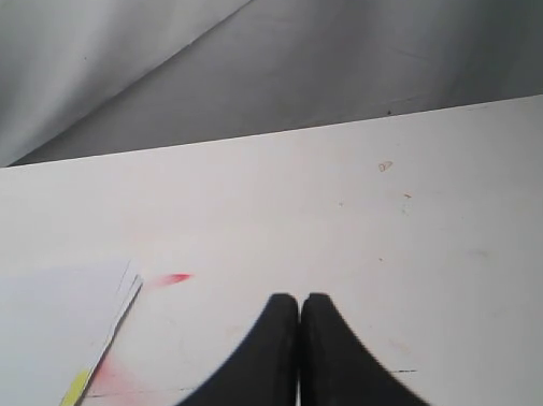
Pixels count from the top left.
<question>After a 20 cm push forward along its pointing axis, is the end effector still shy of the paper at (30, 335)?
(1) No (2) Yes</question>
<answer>(2) Yes</answer>
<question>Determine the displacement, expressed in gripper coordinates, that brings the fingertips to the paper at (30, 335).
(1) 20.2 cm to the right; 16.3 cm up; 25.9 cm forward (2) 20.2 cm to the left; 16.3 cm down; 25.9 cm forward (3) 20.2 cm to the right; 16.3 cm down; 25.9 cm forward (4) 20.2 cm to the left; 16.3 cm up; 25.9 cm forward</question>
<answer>(2) 20.2 cm to the left; 16.3 cm down; 25.9 cm forward</answer>
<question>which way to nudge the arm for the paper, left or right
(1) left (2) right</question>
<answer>(1) left</answer>
